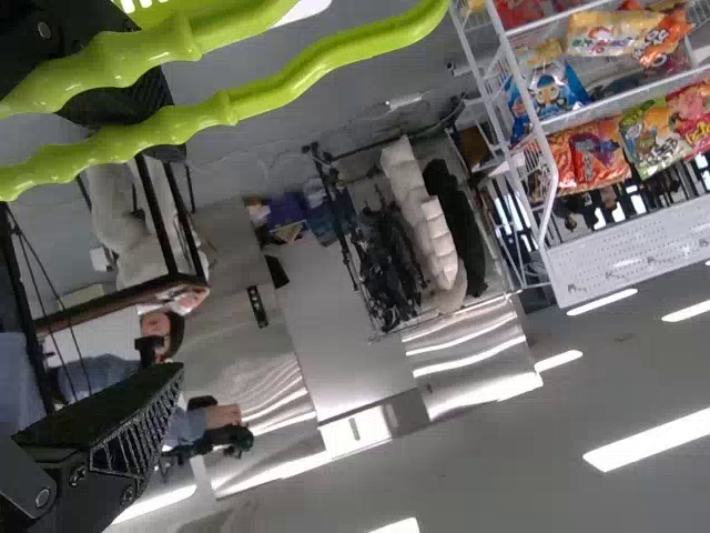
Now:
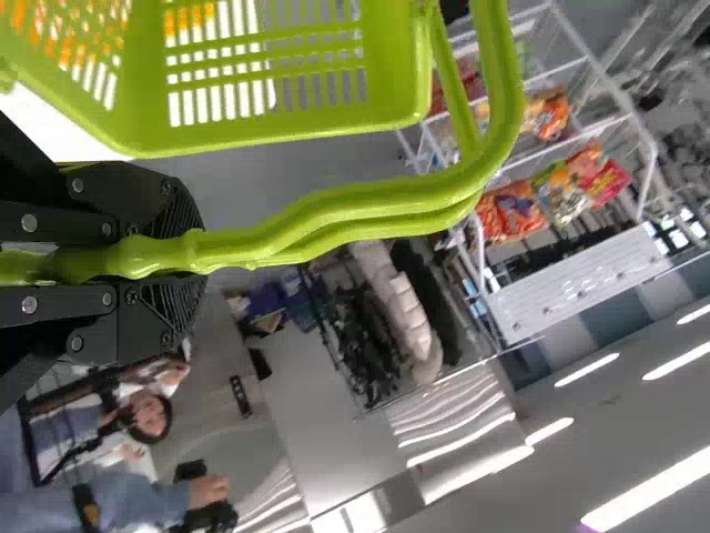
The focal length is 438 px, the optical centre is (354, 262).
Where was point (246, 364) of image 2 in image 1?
[263, 271]
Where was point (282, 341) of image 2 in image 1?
[301, 253]
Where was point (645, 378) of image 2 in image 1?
[664, 319]
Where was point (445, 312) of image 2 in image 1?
[474, 241]
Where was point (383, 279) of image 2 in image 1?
[413, 202]
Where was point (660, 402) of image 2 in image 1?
[677, 347]
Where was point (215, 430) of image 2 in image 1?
[232, 336]
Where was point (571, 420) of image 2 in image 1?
[581, 353]
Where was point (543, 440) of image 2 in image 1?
[551, 369]
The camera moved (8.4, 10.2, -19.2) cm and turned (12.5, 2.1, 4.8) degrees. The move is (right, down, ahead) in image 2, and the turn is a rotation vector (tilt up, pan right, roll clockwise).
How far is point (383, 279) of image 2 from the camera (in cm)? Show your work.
Match in image 1: (413, 202)
Lens distortion: small
Without the rotation = (413, 202) rotated by (-12.5, -2.1, -4.8) degrees = (395, 294)
Shift in y = 294 − 279 = 15 px
Pixels from centre = 294 − 262 = 32 px
Depth = (focal length × move down − pixels from centre × move ahead) ÷ shift = (438 × 10.2 − 32 × (-19.2)) ÷ 15 = (4467.6 − (-614.4)) ÷ 15 = 5082 ÷ 15 = 338.8 cm
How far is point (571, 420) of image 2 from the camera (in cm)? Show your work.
Match in image 1: (581, 353)
Lens distortion: small
Without the rotation = (581, 353) rotated by (-12.5, -2.1, -4.8) degrees = (587, 436)
Shift in x = 587 − 571 = 16 px
Pixels from centre = 587 − 354 = 233 px
Depth = (focal length × move right − pixels from centre × move ahead) ÷ shift = (438 × 8.4 − 233 × (-19.2)) ÷ 16 = (3679.2 − (-4473.6)) ÷ 16 = 8152.8 ÷ 16 = 509.6 cm
